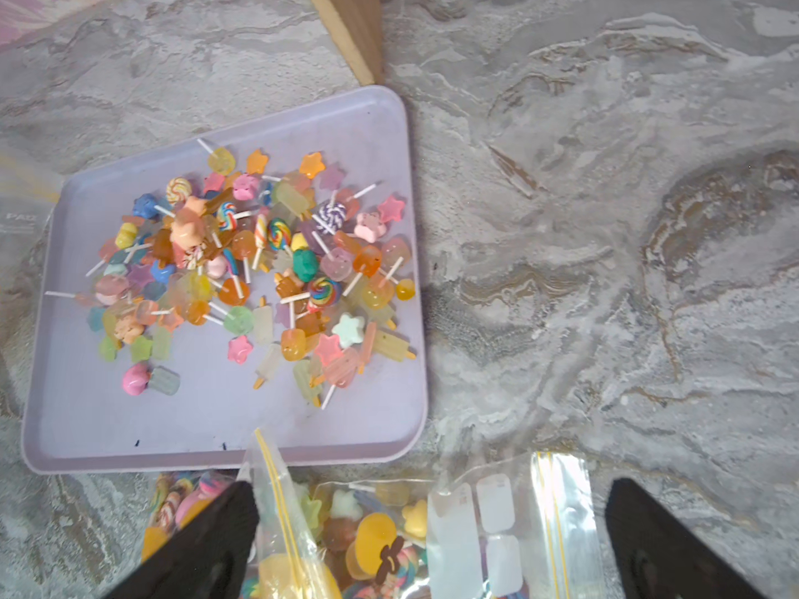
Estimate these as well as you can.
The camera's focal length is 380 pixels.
- measured fingertip distance to the lilac tray at (86, 424) (millimetres): 390
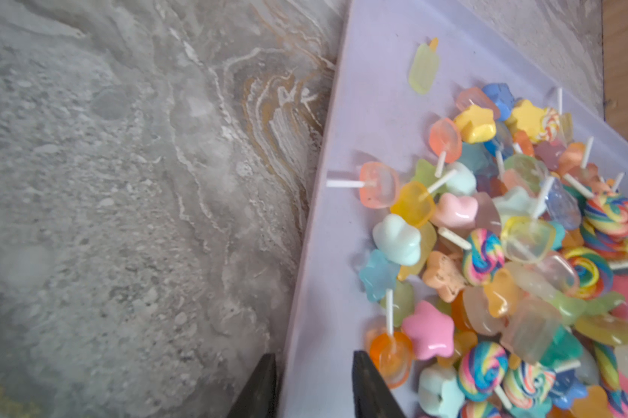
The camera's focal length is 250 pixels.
- measured fingertip distance to the lilac tray at (382, 117) (millimetres): 115
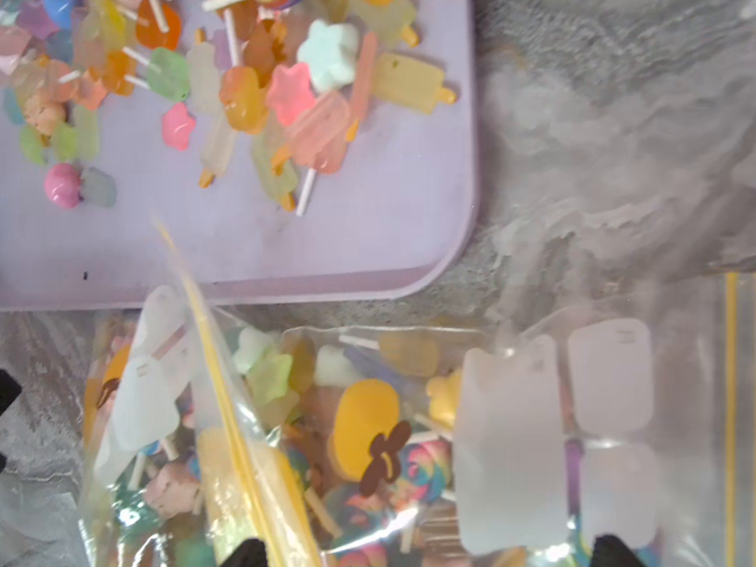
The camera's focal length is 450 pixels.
- measured fingertip distance to the lilac tray at (380, 235) (millimetres): 110
